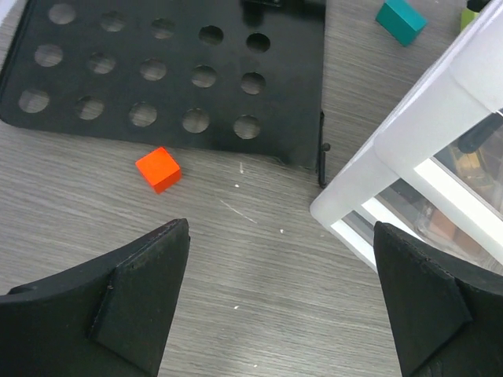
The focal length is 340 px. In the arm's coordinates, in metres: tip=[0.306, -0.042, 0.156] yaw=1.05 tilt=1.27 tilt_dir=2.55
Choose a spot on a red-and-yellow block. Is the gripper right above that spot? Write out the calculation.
Red-and-yellow block: at (157, 165)
Where the gripper would land: (244, 276)
Gap right in the picture ≈ -0.075 m
Gap up in the picture ≈ 0.079 m
Picture right, in the arm's axes = (cos(yaw), sin(yaw)) = (cos(1.05), sin(1.05)) = (0.498, 0.867)
Picture up, in the arm's axes = (-sin(yaw), cos(yaw)) = (-0.867, 0.498)
Move = gap right * picture right + gap up * picture up = -0.075 * (0.498, 0.867) + 0.079 * (-0.867, 0.498) = (-0.106, -0.026) m
Target = tip + move = (0.306, -0.042) + (-0.106, -0.026) = (0.200, -0.068) m
Distance to move = sqrt((-0.106)^2 + (-0.026)^2) = 0.109 m
Lined up (within 0.02 m)? 0.109 >= 0.02, so no
